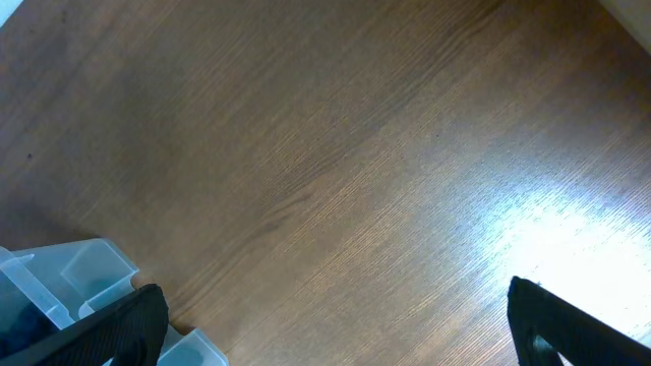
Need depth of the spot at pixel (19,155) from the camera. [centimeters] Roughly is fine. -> 43
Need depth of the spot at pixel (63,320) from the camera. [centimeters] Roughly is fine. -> 28
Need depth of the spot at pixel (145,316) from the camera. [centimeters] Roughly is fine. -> 8
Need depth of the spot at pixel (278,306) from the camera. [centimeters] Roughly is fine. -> 40
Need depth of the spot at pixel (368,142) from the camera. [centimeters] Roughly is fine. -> 39
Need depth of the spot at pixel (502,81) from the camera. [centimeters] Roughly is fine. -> 37
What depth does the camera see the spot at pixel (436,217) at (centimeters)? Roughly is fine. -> 38
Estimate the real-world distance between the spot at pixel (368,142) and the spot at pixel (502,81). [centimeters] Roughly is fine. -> 17
